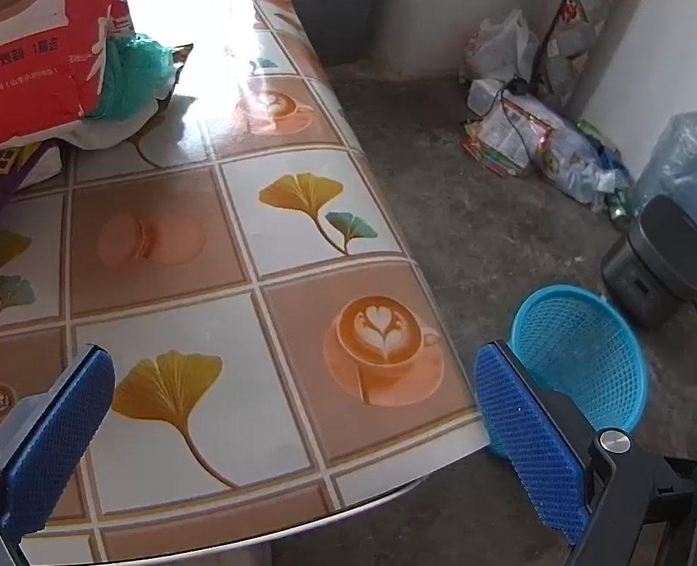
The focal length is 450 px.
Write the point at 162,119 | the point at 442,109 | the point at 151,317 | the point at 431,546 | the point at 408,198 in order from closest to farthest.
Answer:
the point at 151,317 < the point at 162,119 < the point at 431,546 < the point at 408,198 < the point at 442,109

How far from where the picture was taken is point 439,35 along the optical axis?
1.22 m

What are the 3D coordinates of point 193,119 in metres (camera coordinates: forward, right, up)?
(0.277, -0.107, 0.112)

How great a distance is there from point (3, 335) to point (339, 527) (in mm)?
546

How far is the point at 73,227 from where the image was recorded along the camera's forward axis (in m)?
0.21

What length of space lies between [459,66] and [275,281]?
4.692 feet

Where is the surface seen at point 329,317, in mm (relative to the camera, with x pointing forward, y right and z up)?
(208, -9, -16)

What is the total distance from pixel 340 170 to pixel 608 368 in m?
0.61

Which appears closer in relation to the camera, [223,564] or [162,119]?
[223,564]

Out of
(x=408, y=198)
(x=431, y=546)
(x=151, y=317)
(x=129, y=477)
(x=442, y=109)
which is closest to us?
(x=129, y=477)

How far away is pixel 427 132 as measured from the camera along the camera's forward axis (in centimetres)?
115.5

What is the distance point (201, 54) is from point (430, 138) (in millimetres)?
905

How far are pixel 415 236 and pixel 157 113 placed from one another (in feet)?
2.31

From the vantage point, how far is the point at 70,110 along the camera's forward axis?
0.18 metres

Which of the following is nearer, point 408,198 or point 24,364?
point 24,364

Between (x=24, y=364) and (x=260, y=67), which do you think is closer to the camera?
(x=24, y=364)

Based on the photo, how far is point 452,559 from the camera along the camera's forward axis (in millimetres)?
566

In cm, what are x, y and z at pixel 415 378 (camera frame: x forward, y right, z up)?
(19.9, 3.1, -4.4)

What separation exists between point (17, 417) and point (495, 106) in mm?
1314

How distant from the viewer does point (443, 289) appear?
85.4 cm

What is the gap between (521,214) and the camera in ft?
3.41

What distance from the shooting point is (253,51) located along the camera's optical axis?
345 millimetres

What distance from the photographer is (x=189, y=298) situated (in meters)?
0.20
